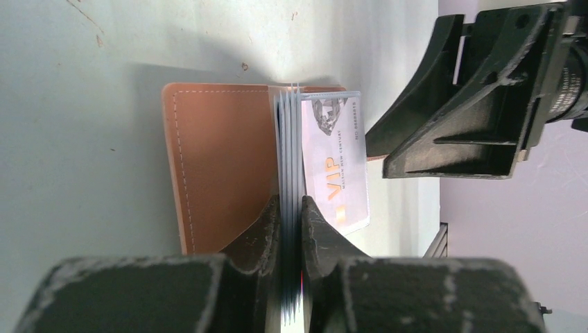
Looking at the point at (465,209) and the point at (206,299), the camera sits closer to the point at (206,299).
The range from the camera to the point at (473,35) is 213 mm.
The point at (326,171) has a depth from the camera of 185 mm.
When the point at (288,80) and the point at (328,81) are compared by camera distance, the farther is the point at (328,81).
